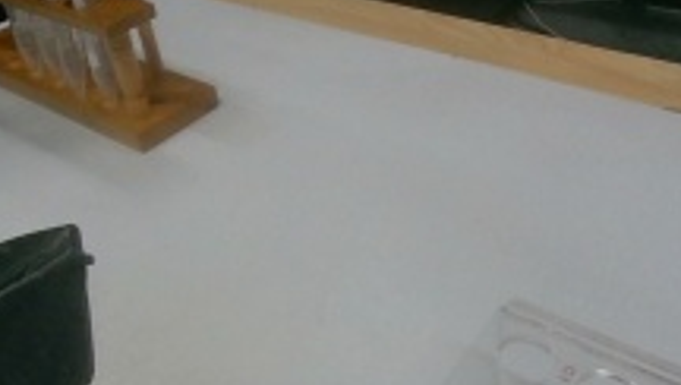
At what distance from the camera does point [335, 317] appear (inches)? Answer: It's roughly 12.1 in from the lens.
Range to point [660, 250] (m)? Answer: About 0.319 m from the camera.
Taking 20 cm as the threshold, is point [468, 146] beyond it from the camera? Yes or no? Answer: yes
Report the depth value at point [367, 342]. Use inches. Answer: Maybe 11.6 in.
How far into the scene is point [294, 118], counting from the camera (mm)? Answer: Roughly 446 mm from the viewpoint.
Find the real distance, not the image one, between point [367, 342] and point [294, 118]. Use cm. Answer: The distance is about 19.4 cm.
